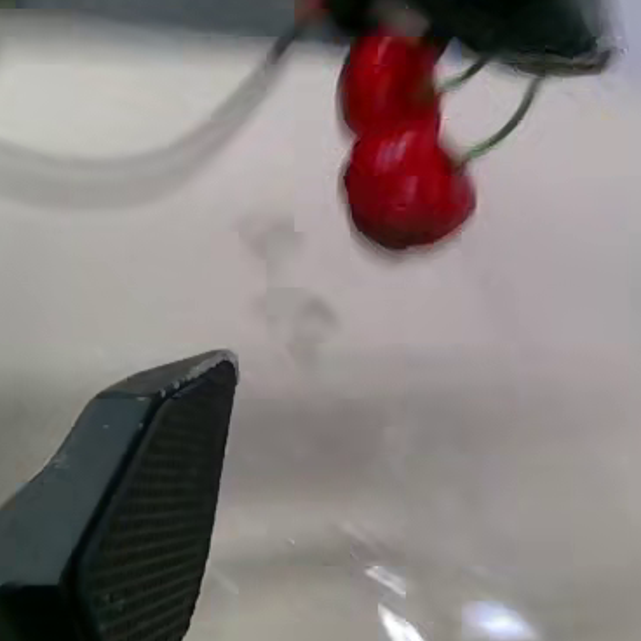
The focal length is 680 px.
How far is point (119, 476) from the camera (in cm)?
6.4
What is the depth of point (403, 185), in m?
0.16
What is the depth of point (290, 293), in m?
0.43
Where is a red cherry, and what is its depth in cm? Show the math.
Pixel: (411, 197)
Edge pixels: (392, 128), (424, 246)
Size in the image = sqrt((424 - 392)^2 + (246 - 128)^2) = 122 px
Physical size ≈ 3.0 cm
Depth = focal length * physical size / size in the image = 680 * 3.0 / 122 = 16.7 cm
